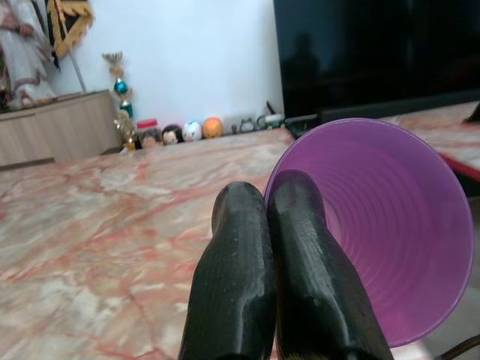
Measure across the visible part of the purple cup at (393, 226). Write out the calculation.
Real size ≈ 7.1 cm
Edge pixels: (311, 131), (458, 301)
Size in the image = √((458 - 311)² + (301 - 131)²) = 225 px
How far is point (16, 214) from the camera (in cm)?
59.6
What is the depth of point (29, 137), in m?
1.016
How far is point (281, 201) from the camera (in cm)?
8.7
